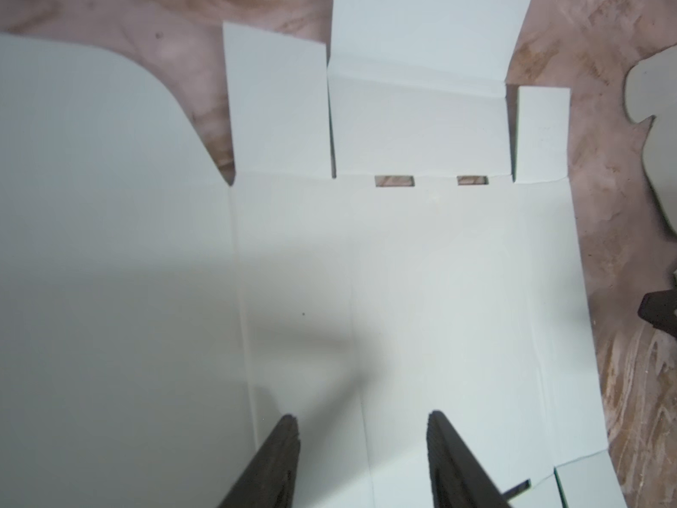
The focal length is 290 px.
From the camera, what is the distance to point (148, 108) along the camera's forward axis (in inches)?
4.13

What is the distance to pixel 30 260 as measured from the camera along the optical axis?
0.299 feet

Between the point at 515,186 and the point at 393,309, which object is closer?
the point at 393,309

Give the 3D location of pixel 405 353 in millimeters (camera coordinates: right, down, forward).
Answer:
(29, 41, 123)

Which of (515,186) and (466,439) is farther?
(515,186)

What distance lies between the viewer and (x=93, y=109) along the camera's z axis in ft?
0.33

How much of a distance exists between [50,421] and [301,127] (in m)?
0.12

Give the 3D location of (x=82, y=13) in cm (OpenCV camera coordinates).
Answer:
(-8.0, -7.2, 10.3)

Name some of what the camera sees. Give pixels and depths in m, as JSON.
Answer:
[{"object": "unfolded paper box", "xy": [400, 264], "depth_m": 0.127}]

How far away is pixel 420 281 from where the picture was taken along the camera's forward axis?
129mm

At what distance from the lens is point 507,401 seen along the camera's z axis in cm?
13.6

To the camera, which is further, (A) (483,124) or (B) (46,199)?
(A) (483,124)

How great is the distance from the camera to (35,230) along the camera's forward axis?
0.09m

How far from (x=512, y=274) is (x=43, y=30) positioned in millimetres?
202

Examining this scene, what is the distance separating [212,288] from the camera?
0.10 m

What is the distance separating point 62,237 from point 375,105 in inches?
4.72

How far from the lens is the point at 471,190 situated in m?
0.14

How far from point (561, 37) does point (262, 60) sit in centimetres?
19.4
